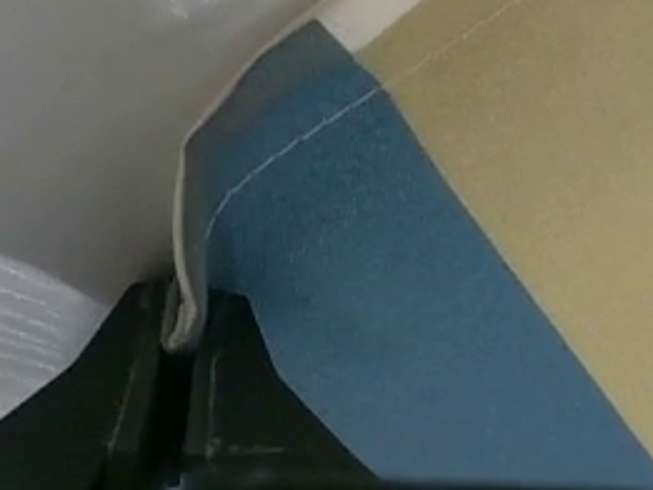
[request] What's the distance to pixel <639, 476> from the camera position in m? No need to be exact. Digits only.
[reply] 0.25
[request] How far from pixel <524, 463> is pixel <586, 246> in m? No need to be exact. Digits only.
[reply] 0.07
[request] Compare pixel <171, 281> with pixel <586, 246>: which one is closer to the camera?
[reply] pixel <171, 281>
